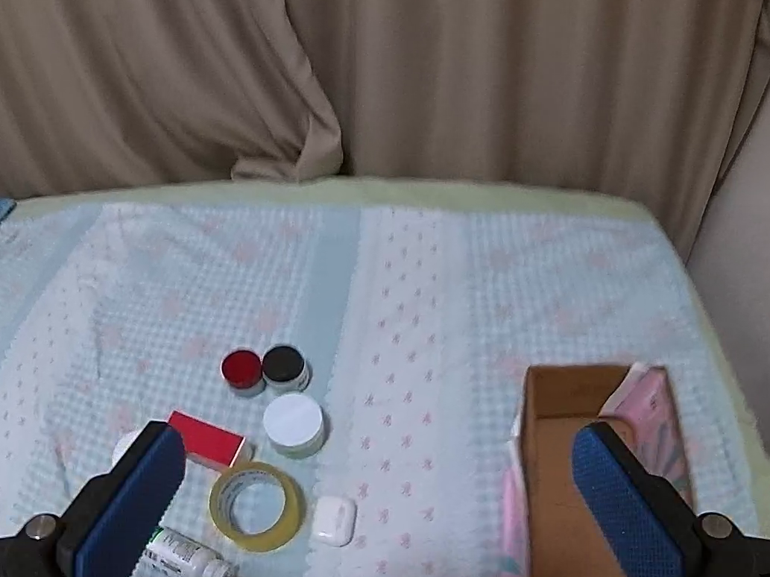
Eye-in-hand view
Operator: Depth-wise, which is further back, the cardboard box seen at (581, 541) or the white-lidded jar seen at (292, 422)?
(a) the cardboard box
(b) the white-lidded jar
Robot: (b) the white-lidded jar
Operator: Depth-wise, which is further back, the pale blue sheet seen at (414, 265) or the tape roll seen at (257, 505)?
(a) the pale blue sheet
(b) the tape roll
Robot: (a) the pale blue sheet
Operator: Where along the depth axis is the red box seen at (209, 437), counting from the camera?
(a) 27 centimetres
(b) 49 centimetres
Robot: (b) 49 centimetres
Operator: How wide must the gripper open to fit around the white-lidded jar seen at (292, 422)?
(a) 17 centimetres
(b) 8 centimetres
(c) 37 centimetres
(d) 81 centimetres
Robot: (b) 8 centimetres
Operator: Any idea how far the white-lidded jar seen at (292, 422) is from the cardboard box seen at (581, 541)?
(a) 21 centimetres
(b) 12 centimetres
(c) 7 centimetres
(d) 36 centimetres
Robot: (d) 36 centimetres
